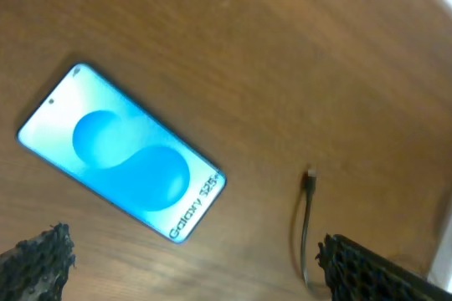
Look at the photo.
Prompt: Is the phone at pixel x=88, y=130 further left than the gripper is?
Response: Yes

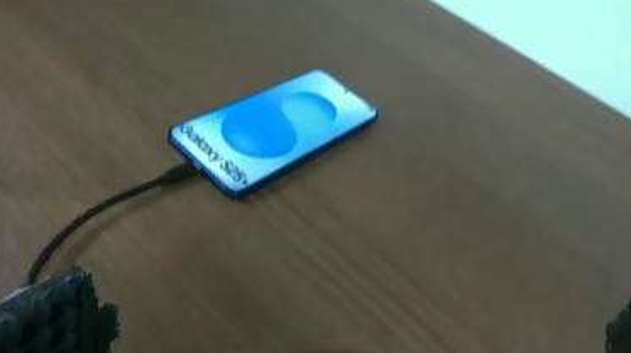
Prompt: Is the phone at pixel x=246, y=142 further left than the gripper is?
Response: Yes

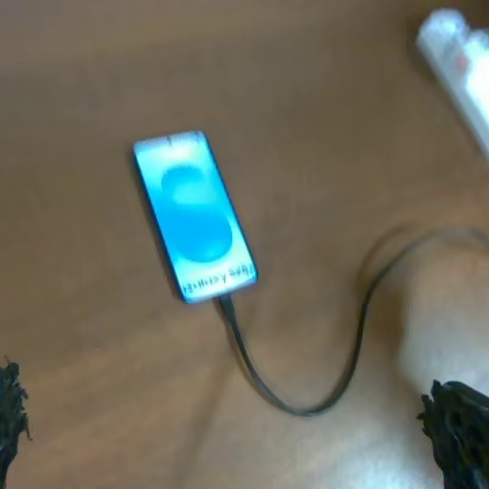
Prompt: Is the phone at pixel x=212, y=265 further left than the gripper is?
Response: Yes

